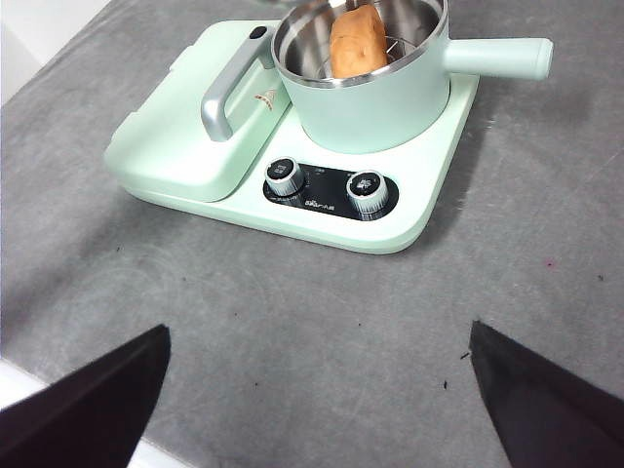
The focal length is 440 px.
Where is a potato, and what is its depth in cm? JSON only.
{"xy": [358, 42], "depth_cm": 38.3}
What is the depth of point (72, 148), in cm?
66.4
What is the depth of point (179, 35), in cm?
77.8
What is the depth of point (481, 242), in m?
0.391
